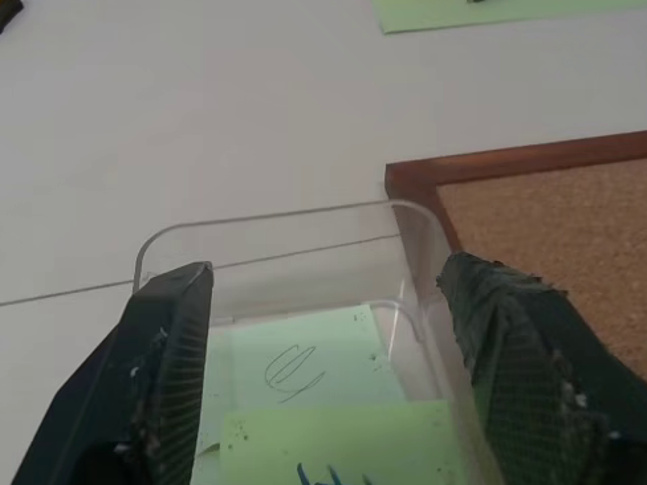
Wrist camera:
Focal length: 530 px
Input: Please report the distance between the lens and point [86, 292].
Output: 23.3 centimetres
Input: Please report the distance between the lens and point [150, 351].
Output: 6.7 centimetres
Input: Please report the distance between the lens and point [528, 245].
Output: 23.1 centimetres
